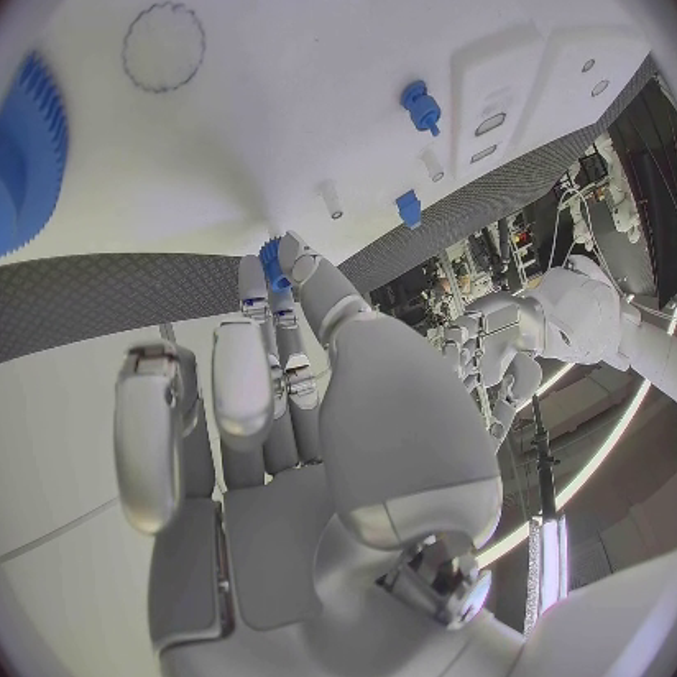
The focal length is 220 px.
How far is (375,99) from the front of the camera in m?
0.08

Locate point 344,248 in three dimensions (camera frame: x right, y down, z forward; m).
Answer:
(0.007, -0.082, 0.248)

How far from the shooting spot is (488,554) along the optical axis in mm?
1126

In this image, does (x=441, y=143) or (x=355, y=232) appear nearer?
(x=441, y=143)

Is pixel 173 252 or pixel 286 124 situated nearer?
pixel 286 124

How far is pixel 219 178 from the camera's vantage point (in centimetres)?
8.3

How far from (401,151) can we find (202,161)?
115 mm

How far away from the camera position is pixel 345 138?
0.311ft

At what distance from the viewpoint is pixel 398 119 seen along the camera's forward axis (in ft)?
0.30

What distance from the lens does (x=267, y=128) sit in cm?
7.1

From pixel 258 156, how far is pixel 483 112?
0.14 m

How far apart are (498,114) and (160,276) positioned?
256 mm

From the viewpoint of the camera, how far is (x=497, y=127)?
0.355ft

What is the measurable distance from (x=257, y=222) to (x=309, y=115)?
0.07 m

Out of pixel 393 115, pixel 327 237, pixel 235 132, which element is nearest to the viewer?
pixel 235 132

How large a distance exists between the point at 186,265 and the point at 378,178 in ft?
0.49

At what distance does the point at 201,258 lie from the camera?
0.14 metres

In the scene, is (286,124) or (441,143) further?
(441,143)

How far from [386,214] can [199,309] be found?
22.0 cm

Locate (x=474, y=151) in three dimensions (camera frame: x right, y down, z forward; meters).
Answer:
(0.109, -0.120, 0.135)

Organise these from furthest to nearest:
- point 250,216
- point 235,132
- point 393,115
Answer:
1. point 250,216
2. point 393,115
3. point 235,132

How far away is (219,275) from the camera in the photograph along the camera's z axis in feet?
0.59

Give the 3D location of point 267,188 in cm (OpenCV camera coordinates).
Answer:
(-3.8, -6.4, 10.5)
